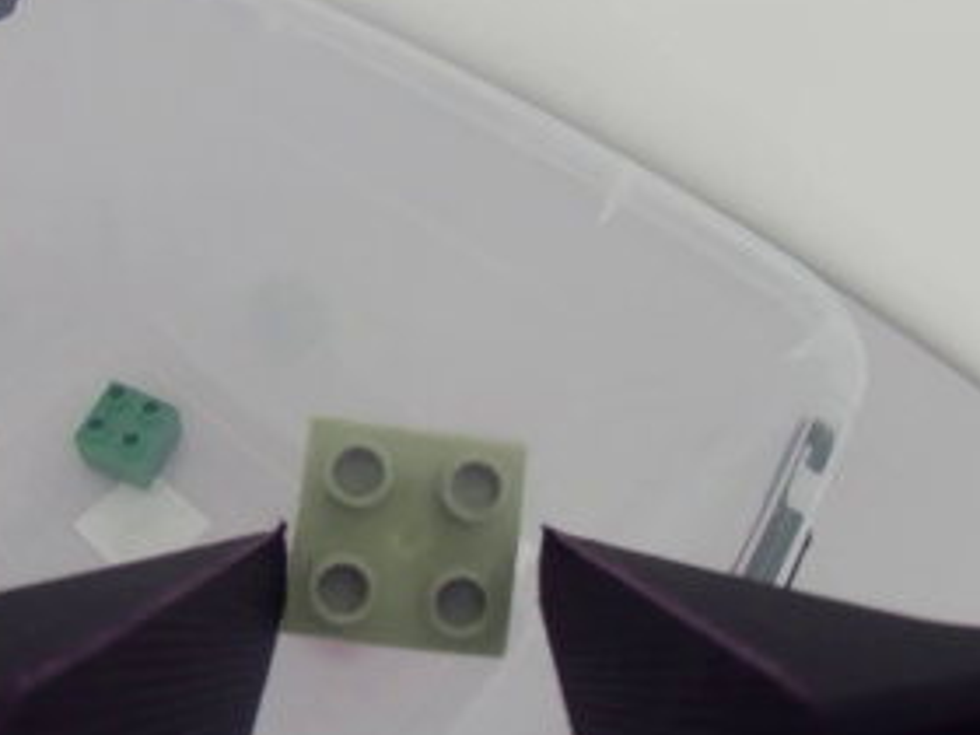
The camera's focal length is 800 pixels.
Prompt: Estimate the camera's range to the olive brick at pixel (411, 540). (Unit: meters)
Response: Looks like 0.13 meters.

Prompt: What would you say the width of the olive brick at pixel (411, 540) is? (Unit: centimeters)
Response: Something like 4 centimeters.

